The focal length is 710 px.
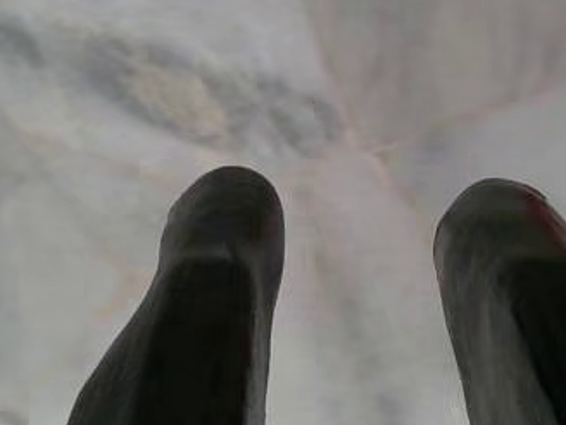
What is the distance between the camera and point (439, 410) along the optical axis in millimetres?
637

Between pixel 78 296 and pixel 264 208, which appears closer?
pixel 264 208

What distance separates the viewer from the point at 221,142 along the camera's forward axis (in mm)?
664

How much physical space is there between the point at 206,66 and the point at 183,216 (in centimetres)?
59.6

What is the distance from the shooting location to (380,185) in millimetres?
641

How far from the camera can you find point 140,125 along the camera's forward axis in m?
0.677

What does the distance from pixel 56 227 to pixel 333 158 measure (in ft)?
0.923

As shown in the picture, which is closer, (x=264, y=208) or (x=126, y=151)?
(x=264, y=208)

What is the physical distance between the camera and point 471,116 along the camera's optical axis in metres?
0.627

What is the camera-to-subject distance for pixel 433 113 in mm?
633

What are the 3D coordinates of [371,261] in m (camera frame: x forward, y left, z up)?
(0.643, -0.082, -0.045)

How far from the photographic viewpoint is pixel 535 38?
61.8cm

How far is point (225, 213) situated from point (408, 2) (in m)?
0.594

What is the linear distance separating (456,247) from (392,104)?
1.835 feet

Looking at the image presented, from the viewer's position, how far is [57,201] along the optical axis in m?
0.693

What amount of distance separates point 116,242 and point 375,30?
319mm

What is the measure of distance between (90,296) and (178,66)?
0.782 ft

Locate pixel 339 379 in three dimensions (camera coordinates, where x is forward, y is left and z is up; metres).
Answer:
(0.650, -0.052, -0.154)

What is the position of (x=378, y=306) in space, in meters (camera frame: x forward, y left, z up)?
(0.643, -0.088, -0.086)

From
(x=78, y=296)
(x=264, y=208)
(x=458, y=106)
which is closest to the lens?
(x=264, y=208)

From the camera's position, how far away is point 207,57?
2.184ft

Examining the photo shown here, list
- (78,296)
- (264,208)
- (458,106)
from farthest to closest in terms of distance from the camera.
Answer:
(78,296)
(458,106)
(264,208)
